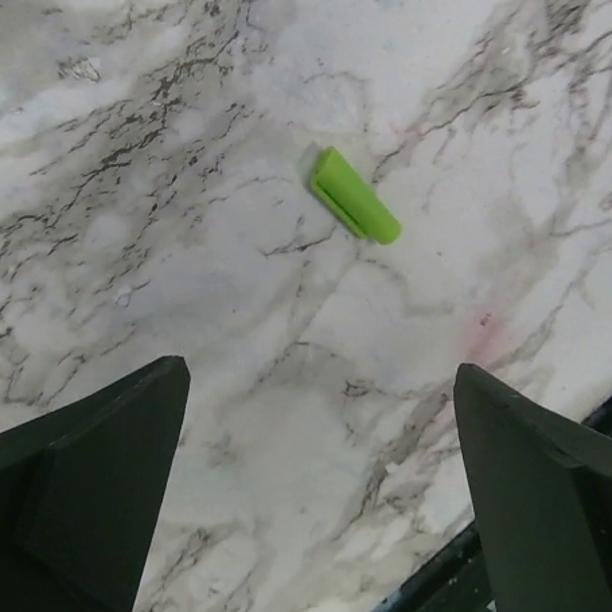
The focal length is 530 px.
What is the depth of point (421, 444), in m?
0.087
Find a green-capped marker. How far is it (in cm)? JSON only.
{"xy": [335, 182], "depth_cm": 18.4}
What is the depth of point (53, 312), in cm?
16.7
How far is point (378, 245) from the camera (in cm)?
20.9
